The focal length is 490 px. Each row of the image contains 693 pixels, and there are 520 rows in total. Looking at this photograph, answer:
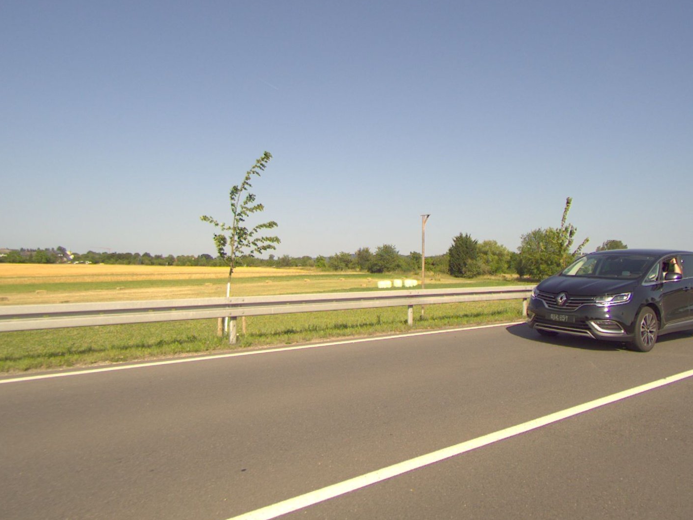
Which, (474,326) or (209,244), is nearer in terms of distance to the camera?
(474,326)

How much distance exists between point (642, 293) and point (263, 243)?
25.1 feet

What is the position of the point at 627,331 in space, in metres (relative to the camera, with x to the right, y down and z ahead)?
(4.74, 1.15, 8.45)

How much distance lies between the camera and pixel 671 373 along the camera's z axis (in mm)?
6476

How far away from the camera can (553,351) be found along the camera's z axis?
769 centimetres

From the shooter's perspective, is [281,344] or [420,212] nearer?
[281,344]

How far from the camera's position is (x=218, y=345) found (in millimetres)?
7424

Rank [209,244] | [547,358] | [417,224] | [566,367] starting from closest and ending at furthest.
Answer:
1. [566,367]
2. [547,358]
3. [209,244]
4. [417,224]

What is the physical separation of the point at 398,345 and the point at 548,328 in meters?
3.92

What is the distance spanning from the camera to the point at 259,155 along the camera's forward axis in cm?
1146

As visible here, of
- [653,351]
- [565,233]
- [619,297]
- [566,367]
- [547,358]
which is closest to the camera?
[566,367]

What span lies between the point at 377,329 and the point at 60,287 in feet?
189

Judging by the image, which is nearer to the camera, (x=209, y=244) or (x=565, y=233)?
(x=209, y=244)

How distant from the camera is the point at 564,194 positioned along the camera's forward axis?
21.0 metres

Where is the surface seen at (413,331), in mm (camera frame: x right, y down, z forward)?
(1221, 1264, 9058)

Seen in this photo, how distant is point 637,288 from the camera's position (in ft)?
27.9

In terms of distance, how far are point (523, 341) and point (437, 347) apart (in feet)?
5.44

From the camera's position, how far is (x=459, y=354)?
7216 mm

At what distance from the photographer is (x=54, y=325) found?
6.12m

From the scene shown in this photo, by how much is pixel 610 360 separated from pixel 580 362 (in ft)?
1.79

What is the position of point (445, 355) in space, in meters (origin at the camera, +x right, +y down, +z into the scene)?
(1.43, 1.33, 7.15)

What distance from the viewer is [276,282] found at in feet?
227

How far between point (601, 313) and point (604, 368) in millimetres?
2134
